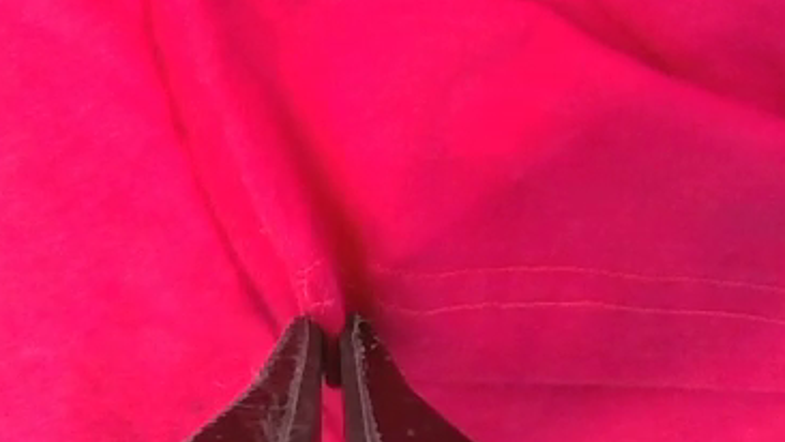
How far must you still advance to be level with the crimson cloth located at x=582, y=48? Approximately 31 millimetres.
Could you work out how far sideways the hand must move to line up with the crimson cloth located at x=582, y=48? For the crimson cloth located at x=582, y=48: 42 millimetres to the right.
